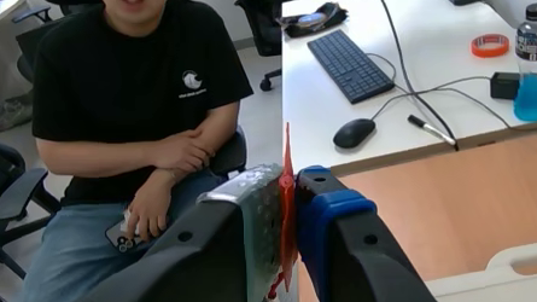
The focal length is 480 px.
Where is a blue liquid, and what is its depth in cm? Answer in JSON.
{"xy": [532, 103], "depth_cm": 92.7}
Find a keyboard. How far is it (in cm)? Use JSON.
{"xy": [356, 74], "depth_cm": 120.0}
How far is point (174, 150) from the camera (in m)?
1.117
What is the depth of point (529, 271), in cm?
44.4
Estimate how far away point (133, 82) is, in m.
1.080
